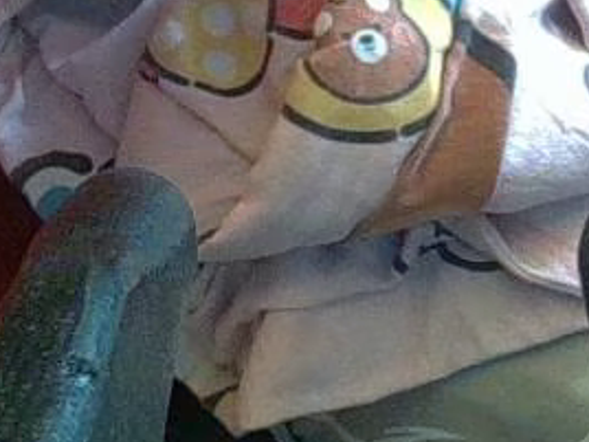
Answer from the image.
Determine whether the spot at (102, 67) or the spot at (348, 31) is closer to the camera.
spot at (348, 31)
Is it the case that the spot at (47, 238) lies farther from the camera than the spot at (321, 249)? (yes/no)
No
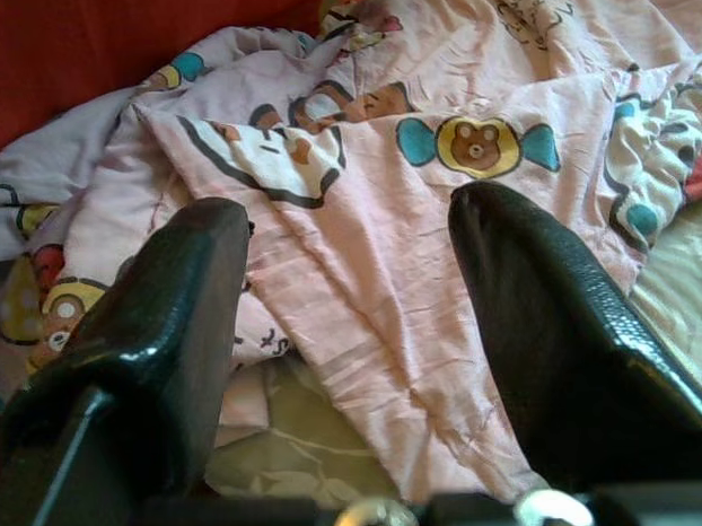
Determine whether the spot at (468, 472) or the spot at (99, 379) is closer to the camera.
spot at (99, 379)
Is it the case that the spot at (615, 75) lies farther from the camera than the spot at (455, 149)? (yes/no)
Yes
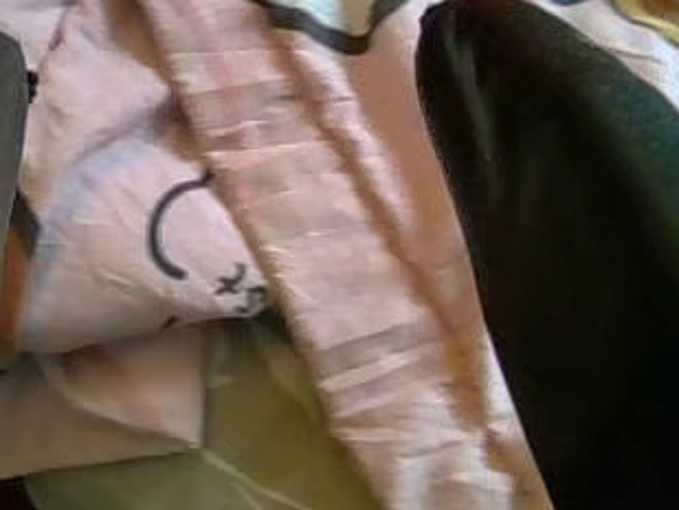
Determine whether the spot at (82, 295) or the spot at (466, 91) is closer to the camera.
spot at (466, 91)
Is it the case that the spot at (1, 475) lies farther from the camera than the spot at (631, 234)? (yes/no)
Yes
